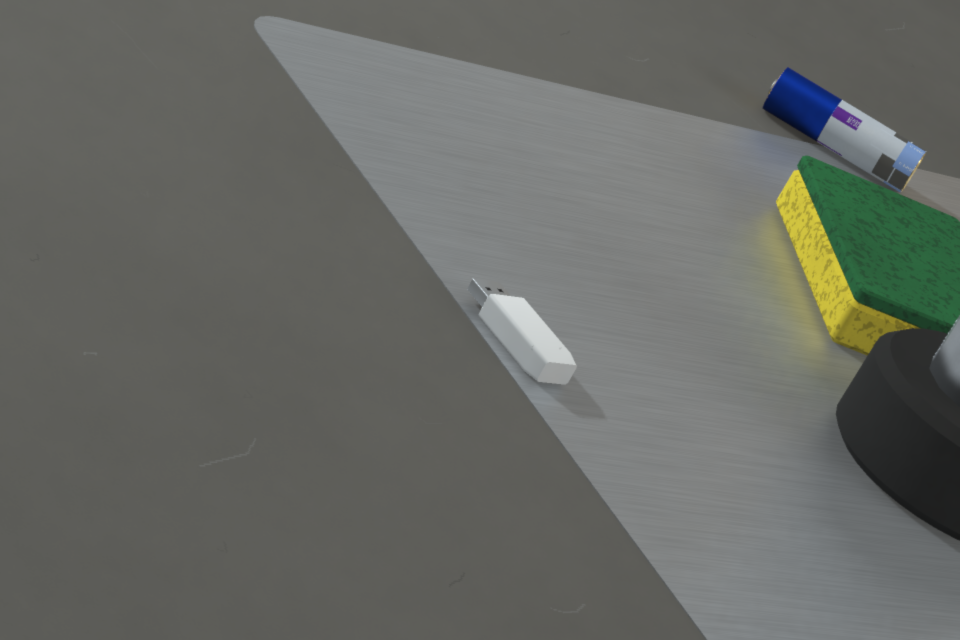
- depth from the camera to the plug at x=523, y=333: 99 cm
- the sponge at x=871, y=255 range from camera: 116 cm
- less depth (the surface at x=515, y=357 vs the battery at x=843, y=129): the surface at x=515, y=357
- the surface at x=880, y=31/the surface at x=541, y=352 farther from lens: the surface at x=880, y=31
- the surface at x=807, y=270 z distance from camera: 118 cm
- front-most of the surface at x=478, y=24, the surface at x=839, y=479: the surface at x=839, y=479
